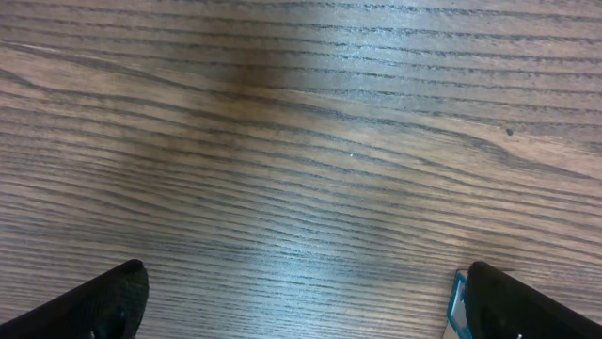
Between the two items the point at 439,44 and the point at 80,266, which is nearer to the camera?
the point at 439,44

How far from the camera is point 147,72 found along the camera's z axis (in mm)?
118

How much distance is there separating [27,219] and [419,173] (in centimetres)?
17.4

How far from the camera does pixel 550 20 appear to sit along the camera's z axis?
0.12 meters

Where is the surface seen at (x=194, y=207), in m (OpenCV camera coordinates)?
(-0.048, 0.016, 0.135)

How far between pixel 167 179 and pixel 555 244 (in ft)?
0.61

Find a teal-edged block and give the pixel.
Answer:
[459, 306]

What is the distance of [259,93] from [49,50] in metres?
0.08

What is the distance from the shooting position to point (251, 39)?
0.12 metres

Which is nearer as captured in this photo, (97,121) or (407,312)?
(97,121)

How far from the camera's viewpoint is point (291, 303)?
151 mm

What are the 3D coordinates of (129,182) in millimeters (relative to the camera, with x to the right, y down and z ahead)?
(-74, 5, 130)

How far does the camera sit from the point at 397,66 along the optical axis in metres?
0.12

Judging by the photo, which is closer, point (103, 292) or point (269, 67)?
point (103, 292)

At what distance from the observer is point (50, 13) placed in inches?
4.38

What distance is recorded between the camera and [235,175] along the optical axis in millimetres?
131

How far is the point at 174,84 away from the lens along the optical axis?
0.12 meters

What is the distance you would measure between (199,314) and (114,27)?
5.19 inches
